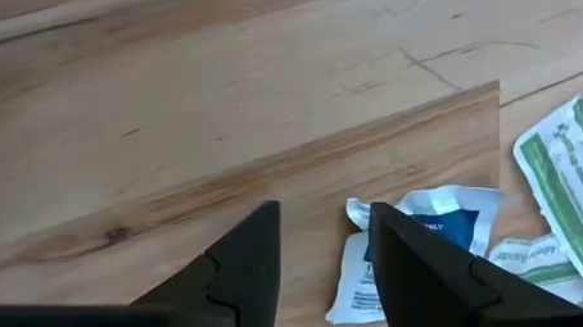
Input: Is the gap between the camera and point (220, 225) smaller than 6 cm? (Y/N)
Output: N
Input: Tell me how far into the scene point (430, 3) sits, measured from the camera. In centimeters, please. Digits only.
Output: 9.3
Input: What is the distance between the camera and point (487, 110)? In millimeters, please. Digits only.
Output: 109
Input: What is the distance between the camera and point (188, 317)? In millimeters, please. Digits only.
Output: 39
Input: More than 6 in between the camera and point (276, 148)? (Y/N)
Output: N
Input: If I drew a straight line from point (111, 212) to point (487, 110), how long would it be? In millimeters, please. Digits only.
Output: 97
